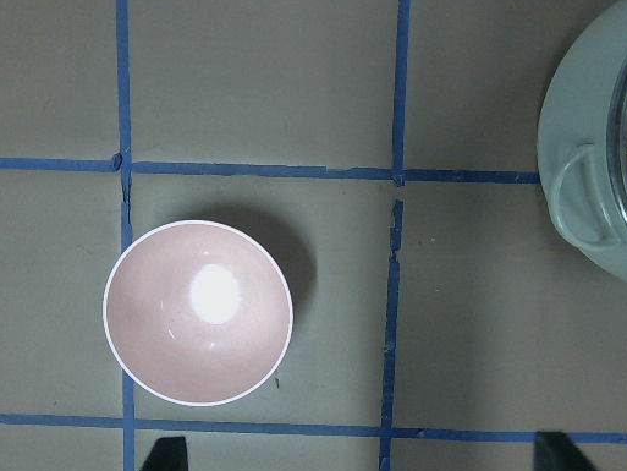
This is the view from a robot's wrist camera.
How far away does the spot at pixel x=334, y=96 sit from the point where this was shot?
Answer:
Roughly 0.490 meters from the viewpoint.
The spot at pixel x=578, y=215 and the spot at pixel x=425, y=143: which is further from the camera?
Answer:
The farther one is the spot at pixel x=425, y=143.
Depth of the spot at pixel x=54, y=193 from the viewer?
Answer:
0.504 meters from the camera.
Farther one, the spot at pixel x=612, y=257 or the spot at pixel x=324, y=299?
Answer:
Looks like the spot at pixel x=324, y=299.
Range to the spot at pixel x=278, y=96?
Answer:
Roughly 0.491 meters from the viewpoint.
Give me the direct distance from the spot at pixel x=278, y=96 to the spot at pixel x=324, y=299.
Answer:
The distance is about 0.183 meters.
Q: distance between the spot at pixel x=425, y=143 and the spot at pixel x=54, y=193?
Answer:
Straight line: 0.331 meters.
